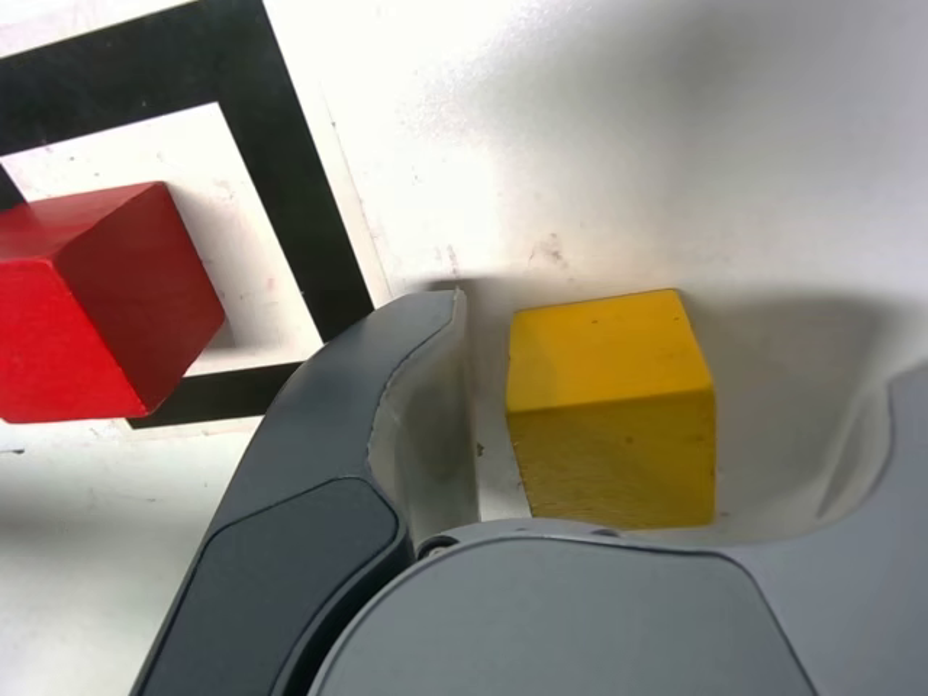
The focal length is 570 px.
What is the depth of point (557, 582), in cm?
5.7
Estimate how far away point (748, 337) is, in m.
0.143
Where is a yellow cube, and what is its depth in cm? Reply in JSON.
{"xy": [611, 406], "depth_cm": 10.9}
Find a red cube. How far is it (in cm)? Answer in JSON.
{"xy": [92, 297], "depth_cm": 11.2}
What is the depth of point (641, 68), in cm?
11.0
